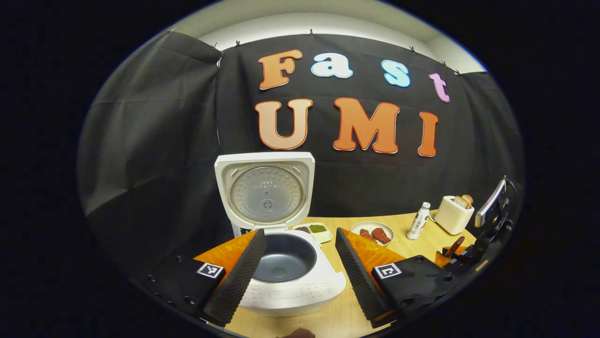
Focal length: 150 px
The distance from the camera to the open rice cooker at pixel (286, 263) is 15.8 inches.
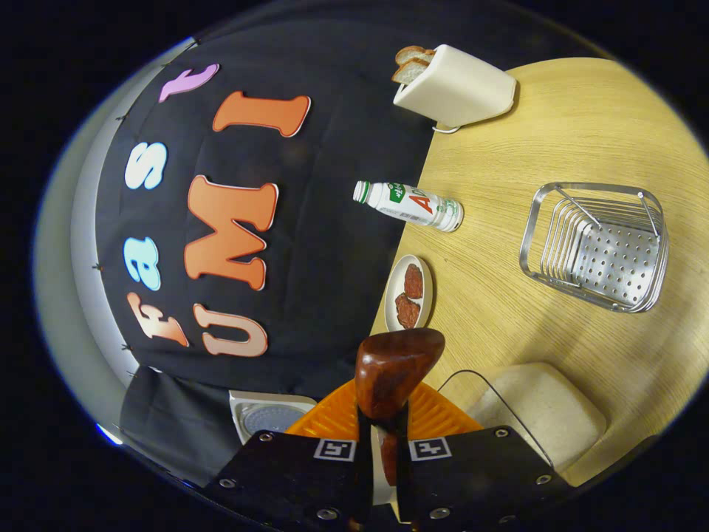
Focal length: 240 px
The distance from the camera to point (298, 364) is 36.4 inches.
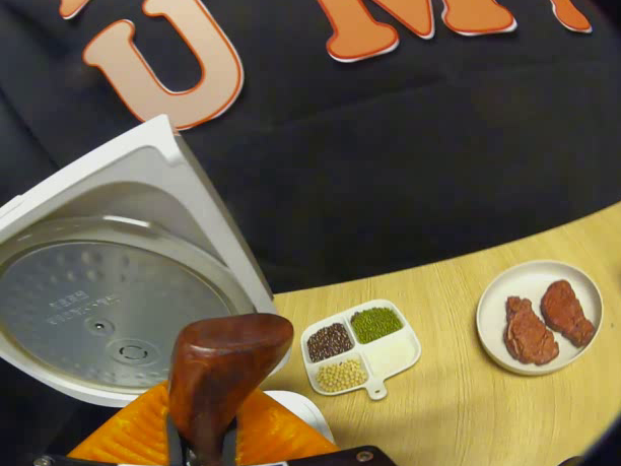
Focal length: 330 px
The distance from the camera to point (68, 400) is 21.4 inches.
